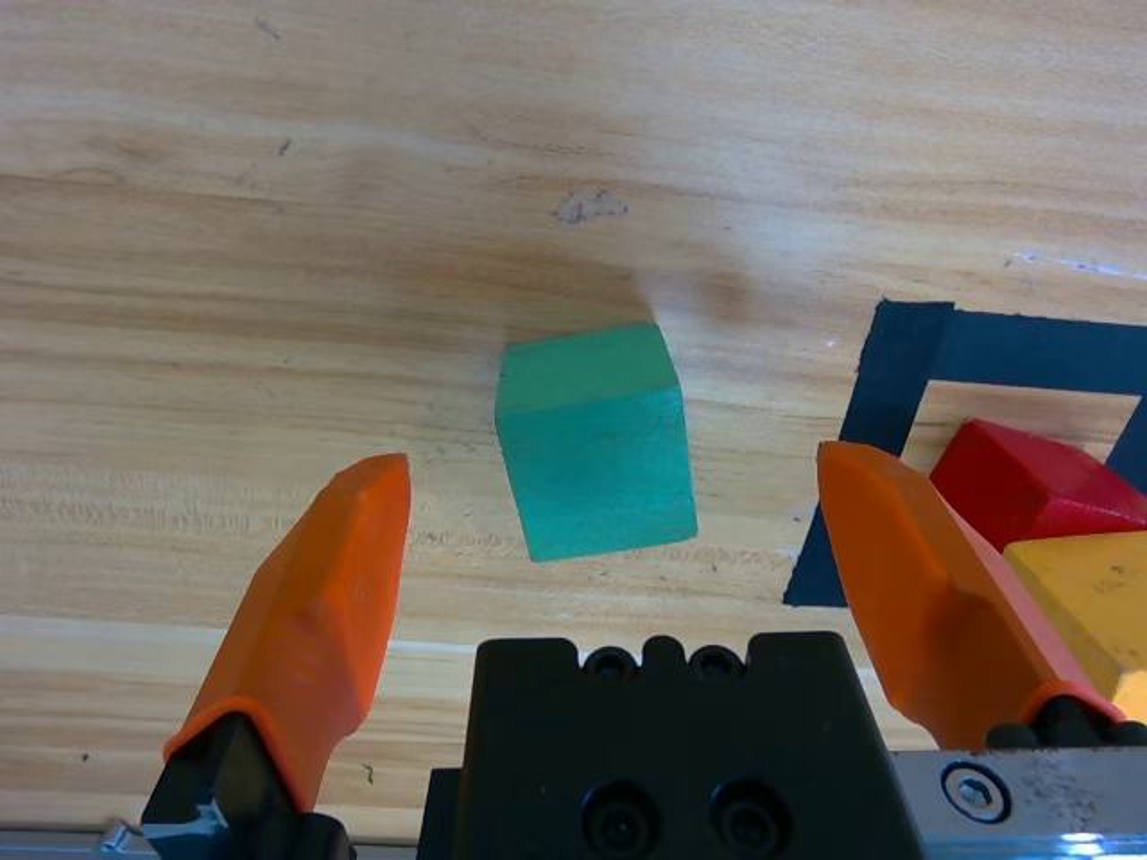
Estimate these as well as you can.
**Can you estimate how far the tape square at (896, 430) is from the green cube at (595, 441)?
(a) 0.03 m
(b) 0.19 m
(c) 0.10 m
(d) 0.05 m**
(c) 0.10 m

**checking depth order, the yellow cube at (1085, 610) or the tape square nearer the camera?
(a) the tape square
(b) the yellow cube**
(b) the yellow cube

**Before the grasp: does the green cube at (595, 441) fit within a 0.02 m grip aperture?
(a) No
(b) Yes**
(a) No

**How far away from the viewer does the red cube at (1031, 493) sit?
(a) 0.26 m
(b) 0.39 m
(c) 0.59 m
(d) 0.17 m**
(d) 0.17 m

